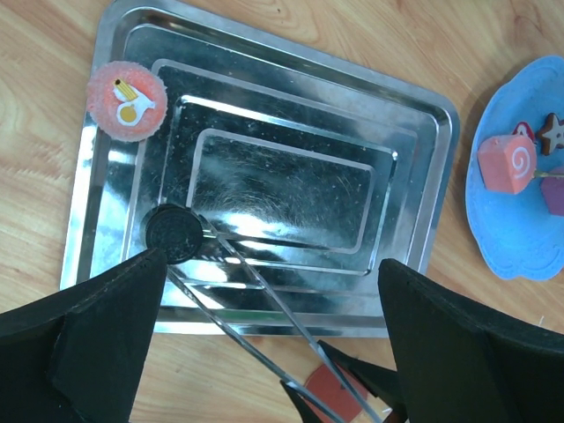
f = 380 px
range to the steel tray located at (421, 142) (inches) = 16
farther object (the black disc located at (174, 233) | the spot at (471, 158)) = spot at (471, 158)
depth reading for the spot at (561, 32) (inches) = 18
sensor-to-spot at (102, 344) distance (inches) = 4
the spot at (158, 256) depth (inches) = 6
foreground pick, the spot at (345, 31) vs the spot at (55, 182) = spot at (55, 182)
depth to the spot at (107, 51) (inches) = 10
